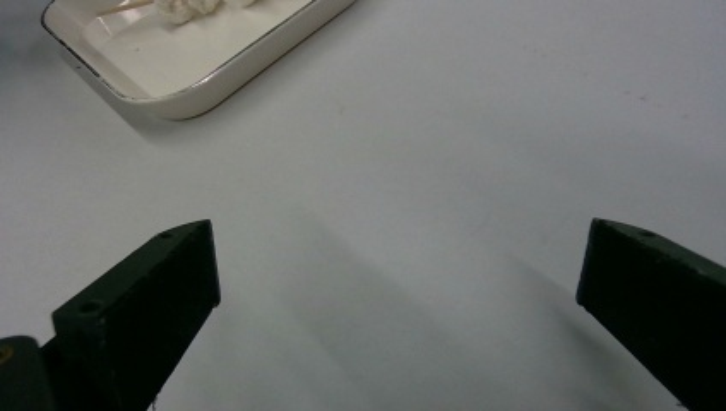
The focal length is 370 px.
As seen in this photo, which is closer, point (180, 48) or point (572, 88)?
point (572, 88)

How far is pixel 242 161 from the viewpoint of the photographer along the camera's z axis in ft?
0.502

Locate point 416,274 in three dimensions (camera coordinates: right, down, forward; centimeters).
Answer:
(1.7, 2.2, 11.7)

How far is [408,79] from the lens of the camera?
0.165 metres

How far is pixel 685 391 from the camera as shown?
64 millimetres

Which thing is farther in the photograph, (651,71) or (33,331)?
(651,71)

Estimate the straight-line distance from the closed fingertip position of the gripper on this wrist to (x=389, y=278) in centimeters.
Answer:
1.7

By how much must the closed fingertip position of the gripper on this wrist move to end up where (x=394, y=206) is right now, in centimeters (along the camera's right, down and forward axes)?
(0.3, -0.6, 1.9)

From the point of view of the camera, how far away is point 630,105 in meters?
0.140

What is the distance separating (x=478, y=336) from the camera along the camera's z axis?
0.342 feet

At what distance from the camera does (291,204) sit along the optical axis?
0.138 metres

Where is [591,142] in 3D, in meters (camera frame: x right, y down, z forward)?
(0.083, -0.022, 0.133)

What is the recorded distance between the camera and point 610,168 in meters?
0.127

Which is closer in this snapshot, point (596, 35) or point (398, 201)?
point (398, 201)

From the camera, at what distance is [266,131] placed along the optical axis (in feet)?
0.526

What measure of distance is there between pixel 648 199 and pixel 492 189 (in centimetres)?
4.8

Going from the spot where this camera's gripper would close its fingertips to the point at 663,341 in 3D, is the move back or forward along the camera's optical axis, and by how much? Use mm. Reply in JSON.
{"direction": "back", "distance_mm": 45}

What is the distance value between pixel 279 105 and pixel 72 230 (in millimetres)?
98

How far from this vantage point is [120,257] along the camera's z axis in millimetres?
136

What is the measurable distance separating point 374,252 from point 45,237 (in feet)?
0.435

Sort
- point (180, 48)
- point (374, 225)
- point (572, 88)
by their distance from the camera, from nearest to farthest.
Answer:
point (374, 225), point (572, 88), point (180, 48)

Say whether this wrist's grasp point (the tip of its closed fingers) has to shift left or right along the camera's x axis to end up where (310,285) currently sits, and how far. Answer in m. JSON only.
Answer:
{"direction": "left", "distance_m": 0.025}

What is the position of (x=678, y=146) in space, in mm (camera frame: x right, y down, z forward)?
(109, -20, 127)

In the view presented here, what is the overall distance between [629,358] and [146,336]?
0.113 metres

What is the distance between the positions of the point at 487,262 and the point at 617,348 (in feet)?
0.129

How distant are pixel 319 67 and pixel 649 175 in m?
0.140

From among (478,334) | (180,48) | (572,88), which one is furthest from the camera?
(180,48)
